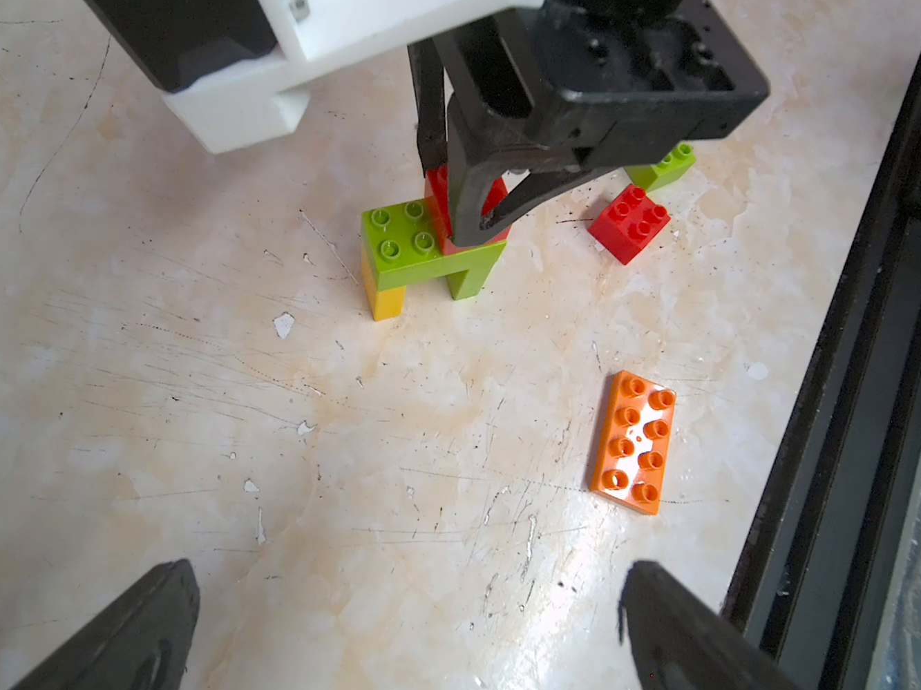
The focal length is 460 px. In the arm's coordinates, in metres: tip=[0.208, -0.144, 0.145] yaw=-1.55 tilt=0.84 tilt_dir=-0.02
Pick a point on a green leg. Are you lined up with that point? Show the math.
Green leg: pixel (472, 281)
Where the gripper would land, going straight down: (385, 551)
Gap right in the picture ≈ 0.045 m
Gap up in the picture ≈ 0.125 m
Picture right, in the arm's axes = (cos(yaw), sin(yaw)) = (cos(-1.55), sin(-1.55)) = (0.021, -1.000)
Picture up, in the arm's axes = (-sin(yaw), cos(yaw)) = (1.000, 0.021)
Move = gap right · picture right + gap up · picture up = 0.045 · (0.021, -1.000) + 0.125 · (1.000, 0.021) = (0.126, -0.042) m
Goal = tip + move = (0.208, -0.144) + (0.126, -0.042) = (0.334, -0.186) m
Length of the move = √(0.126² + (-0.042)²) = 0.133 m
Lined up (within 0.02 m)? 0.133 ≥ 0.02, so no
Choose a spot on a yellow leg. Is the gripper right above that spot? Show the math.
Yellow leg: pixel (383, 302)
Where the gripper would land, going straight down: (385, 551)
Gap right in the picture ≈ -0.004 m
Gap up in the picture ≈ 0.112 m
Picture right, in the arm's axes = (cos(yaw), sin(yaw)) = (cos(-1.55), sin(-1.55)) = (0.021, -1.000)
Picture up, in the arm's axes = (-sin(yaw), cos(yaw)) = (1.000, 0.021)
Move = gap right · picture right + gap up · picture up = -0.004 · (0.021, -1.000) + 0.112 · (1.000, 0.021) = (0.112, 0.006) m
Goal = tip + move = (0.208, -0.144) + (0.112, 0.006) = (0.320, -0.138) m
Length of the move = √(0.112² + 0.006²) = 0.112 m
Lined up (within 0.02 m)? 0.112 ≥ 0.02, so no
